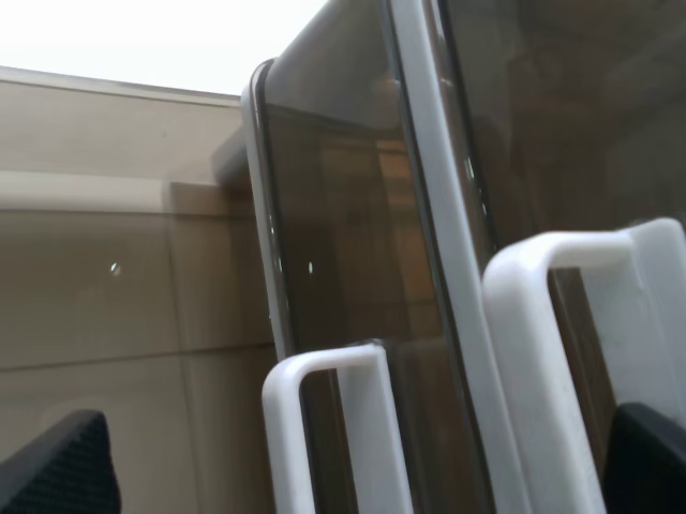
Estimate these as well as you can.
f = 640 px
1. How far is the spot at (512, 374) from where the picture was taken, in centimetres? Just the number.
11.6
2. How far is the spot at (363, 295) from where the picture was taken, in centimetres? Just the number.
19.6
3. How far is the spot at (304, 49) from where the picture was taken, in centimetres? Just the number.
22.4
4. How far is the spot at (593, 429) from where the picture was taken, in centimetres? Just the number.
12.5
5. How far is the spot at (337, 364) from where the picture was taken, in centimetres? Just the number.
17.9
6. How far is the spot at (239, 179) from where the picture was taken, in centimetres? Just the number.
32.0
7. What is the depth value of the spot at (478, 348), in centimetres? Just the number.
14.2
